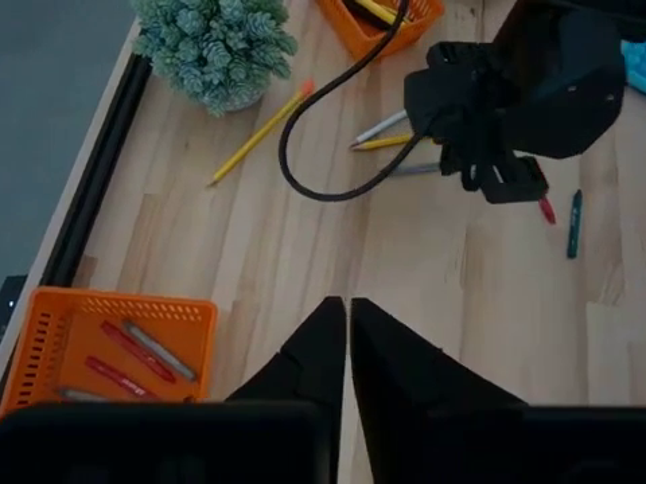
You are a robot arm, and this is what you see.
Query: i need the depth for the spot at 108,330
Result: 15.6 inches
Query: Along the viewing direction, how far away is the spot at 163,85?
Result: 19.4 inches
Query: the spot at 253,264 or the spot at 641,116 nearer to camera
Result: the spot at 253,264
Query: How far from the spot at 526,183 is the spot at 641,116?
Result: 13.6 inches
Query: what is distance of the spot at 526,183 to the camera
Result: 14.2 inches
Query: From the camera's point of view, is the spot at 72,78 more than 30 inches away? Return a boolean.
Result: true
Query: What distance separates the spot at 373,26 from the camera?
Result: 21.9 inches
